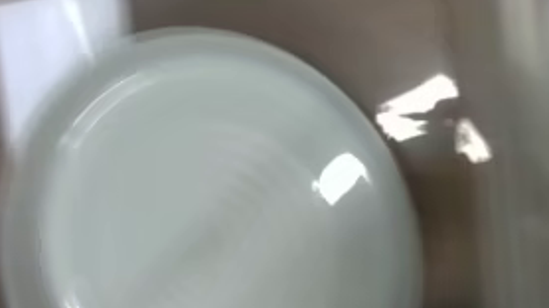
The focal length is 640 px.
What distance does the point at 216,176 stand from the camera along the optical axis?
272mm

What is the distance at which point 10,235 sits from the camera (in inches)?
11.08

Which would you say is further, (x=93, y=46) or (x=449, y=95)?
(x=93, y=46)

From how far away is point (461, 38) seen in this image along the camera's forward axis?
0.848 ft

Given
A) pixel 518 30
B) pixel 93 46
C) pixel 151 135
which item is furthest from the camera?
pixel 93 46

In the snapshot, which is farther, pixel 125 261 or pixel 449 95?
pixel 125 261

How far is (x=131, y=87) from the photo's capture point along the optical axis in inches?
10.81

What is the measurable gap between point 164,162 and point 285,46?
7.2 cm

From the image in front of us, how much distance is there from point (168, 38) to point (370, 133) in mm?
90

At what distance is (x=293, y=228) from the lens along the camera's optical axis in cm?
26.3

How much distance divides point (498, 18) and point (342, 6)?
6.4cm

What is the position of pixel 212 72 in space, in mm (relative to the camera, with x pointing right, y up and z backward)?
(-24, 33, -262)

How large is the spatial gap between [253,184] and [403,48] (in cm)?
8.4

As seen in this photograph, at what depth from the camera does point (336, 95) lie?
0.821ft

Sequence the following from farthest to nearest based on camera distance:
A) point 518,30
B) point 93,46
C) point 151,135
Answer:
point 93,46
point 151,135
point 518,30

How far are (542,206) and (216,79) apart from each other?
0.467ft

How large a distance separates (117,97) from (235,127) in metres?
0.053

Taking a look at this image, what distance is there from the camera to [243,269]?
0.272 m

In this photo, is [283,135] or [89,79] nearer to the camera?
[283,135]

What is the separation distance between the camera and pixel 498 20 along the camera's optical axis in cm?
25.4

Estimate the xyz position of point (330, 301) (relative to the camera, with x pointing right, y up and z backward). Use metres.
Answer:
(0.023, -0.060, -0.259)

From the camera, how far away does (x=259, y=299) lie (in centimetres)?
27.0

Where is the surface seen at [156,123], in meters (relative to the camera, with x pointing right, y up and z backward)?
(-0.049, 0.013, -0.276)
